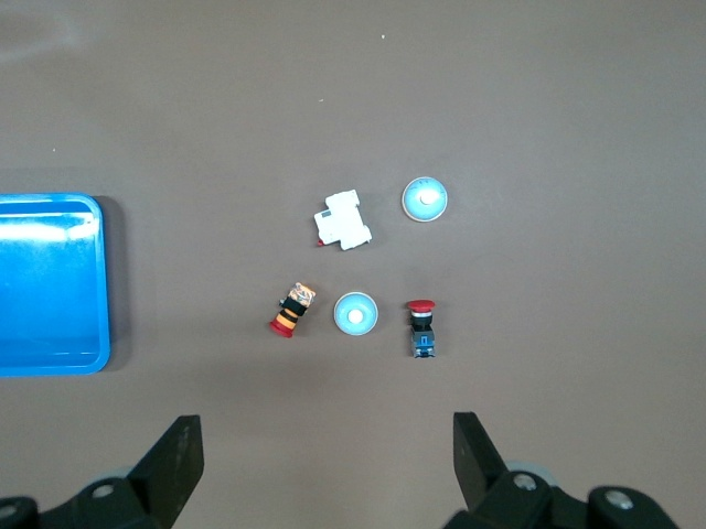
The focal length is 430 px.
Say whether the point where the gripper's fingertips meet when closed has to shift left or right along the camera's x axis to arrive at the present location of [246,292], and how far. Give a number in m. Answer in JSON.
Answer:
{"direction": "left", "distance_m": 0.151}

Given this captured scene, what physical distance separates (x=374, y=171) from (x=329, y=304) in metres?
0.207

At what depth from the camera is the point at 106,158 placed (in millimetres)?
628

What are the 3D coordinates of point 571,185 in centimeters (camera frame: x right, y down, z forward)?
(31.5, -11.8, 61.9)

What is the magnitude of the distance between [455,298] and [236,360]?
1.115 ft

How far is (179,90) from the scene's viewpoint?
0.622m

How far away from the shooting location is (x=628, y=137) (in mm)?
613

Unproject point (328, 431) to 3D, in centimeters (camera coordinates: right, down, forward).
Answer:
(-4.1, 25.1, 64.5)

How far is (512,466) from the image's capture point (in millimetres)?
643

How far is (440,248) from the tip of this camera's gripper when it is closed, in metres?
0.491

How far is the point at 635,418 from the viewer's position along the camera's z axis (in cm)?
63.5

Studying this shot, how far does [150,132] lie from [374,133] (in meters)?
0.330

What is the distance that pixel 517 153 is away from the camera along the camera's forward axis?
24.32 inches

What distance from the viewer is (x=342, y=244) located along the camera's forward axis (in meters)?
0.597

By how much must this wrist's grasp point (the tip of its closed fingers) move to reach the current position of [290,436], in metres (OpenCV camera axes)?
(-0.088, 0.200, 0.483)

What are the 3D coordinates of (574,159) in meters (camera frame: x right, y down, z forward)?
(0.318, -0.156, 0.617)

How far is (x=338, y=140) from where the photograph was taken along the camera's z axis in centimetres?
62.2

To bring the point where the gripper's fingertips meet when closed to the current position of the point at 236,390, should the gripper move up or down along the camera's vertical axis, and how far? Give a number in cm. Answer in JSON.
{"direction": "down", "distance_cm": 12.9}

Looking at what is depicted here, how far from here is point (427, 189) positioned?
0.587 m

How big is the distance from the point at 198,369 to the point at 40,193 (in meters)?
0.354

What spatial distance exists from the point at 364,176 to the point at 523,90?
261 mm

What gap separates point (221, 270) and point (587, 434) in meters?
0.603
